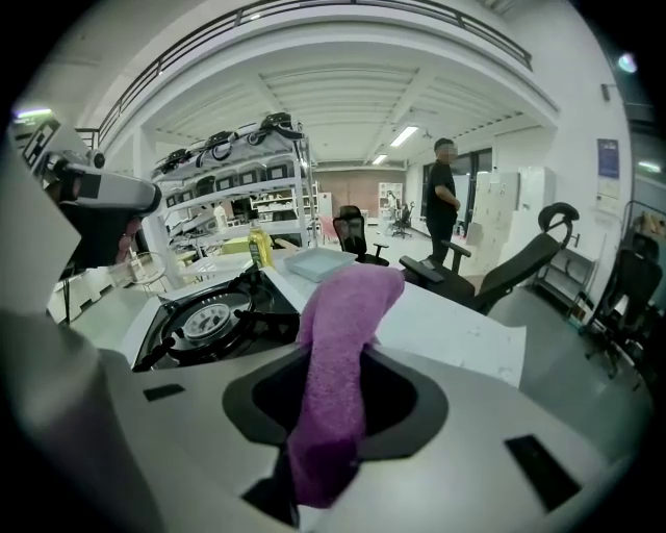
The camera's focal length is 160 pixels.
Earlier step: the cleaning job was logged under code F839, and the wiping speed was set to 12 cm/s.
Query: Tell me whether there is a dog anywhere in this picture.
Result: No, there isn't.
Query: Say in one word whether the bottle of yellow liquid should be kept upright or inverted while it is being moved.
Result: Upright
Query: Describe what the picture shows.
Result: A gripper holds a purple cloth near a black gas stove on a white surface, with a bottle of yellow liquid, office chairs, shelves and a standing person in the background.
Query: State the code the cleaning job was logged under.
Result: The cleaning job was logged under code F839.
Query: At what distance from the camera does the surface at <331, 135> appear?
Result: I'd estimate 3.10 metres.
